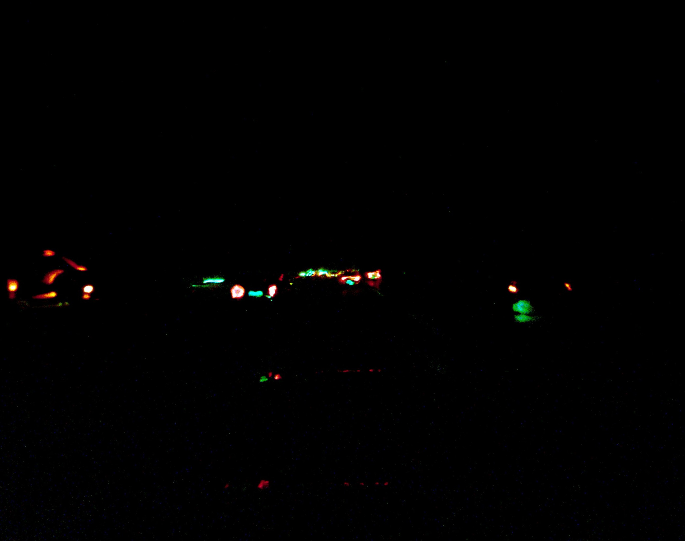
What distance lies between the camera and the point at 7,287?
5.13 metres

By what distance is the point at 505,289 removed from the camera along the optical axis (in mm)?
5749

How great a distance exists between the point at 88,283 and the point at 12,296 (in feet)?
5.06

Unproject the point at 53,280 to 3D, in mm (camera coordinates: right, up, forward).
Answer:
(-6767, -266, 5907)

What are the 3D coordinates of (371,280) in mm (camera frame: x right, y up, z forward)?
(3600, -1763, 38009)

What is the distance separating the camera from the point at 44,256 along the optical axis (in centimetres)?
583

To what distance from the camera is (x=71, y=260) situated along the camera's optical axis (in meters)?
6.37

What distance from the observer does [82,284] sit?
6520mm

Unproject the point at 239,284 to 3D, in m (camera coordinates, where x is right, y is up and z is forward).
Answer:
(-3.46, -0.49, 8.21)

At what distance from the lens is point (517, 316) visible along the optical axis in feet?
17.1

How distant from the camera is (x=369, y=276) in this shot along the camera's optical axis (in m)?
38.1

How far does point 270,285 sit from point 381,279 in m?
30.4

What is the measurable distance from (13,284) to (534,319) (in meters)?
10.2

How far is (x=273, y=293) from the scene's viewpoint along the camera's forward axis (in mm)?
8348

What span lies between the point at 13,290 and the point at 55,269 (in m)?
0.90

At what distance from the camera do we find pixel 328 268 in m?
61.2
